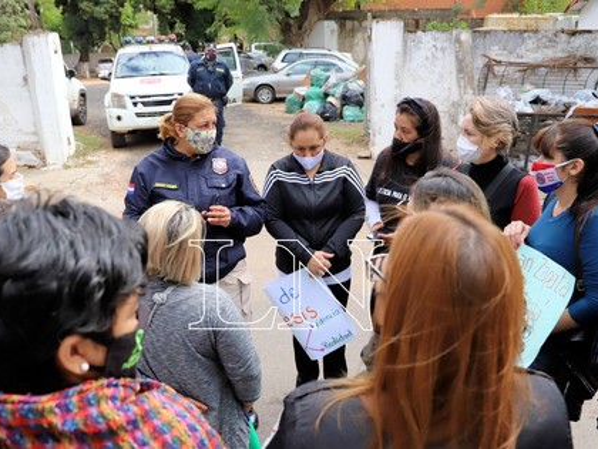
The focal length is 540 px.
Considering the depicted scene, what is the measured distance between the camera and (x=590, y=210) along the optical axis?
2.15 m

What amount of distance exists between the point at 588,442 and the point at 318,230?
1.90 m

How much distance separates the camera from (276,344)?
13.2ft

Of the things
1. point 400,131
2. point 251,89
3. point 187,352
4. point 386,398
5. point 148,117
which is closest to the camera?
point 386,398

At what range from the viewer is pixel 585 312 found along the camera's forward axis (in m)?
2.15

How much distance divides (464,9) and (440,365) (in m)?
29.5

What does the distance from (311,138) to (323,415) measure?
2.02m

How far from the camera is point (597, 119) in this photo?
26.8ft

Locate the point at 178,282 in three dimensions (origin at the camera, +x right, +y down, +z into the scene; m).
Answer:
(-0.45, 0.22, 2.00)

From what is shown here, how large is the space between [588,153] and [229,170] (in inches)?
69.4

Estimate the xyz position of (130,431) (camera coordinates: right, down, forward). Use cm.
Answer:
(-31, 38, 99)

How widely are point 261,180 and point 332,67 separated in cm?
875

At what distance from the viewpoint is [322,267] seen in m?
2.90

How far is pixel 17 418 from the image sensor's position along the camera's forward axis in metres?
0.91

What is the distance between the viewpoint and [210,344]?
6.51 ft

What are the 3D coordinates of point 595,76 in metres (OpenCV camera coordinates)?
(4.90, -2.45, 9.07)

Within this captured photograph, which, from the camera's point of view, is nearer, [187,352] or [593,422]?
[187,352]

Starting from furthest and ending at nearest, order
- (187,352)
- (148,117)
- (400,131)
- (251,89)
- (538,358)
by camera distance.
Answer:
1. (251,89)
2. (148,117)
3. (400,131)
4. (538,358)
5. (187,352)

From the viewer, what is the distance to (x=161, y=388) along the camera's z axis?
115 cm

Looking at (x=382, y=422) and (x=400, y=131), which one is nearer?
(x=382, y=422)

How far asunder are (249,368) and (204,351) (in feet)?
0.65

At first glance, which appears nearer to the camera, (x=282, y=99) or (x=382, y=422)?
(x=382, y=422)

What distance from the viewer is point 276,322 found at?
4.33 meters
